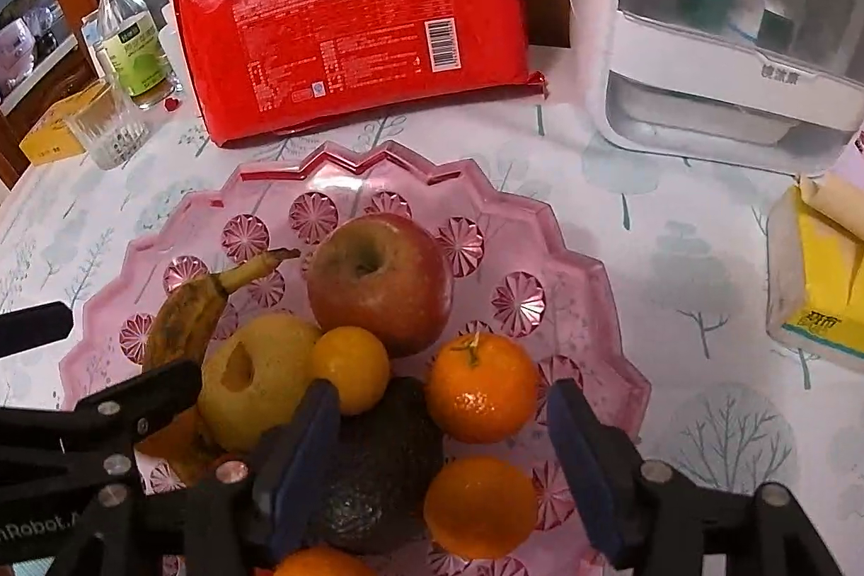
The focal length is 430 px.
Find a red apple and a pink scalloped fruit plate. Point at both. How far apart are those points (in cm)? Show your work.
Red apple: pixel (379, 281), depth ≈ 16.9 cm
Pink scalloped fruit plate: pixel (582, 281), depth ≈ 17.0 cm
Difference in the image plane ≈ 8.2 cm
Depth difference = 17.0 − 16.9 = 0.1 cm
Distance = √(difference in the image plane² + depth difference²) = √(8.2² + 0.1²) = 8.2 cm
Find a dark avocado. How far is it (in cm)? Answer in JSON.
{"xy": [381, 465], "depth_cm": 14.5}
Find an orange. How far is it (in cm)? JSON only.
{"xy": [480, 504], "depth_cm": 12.7}
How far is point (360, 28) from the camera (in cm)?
28.1
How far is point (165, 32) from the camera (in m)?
0.335
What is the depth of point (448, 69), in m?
0.310
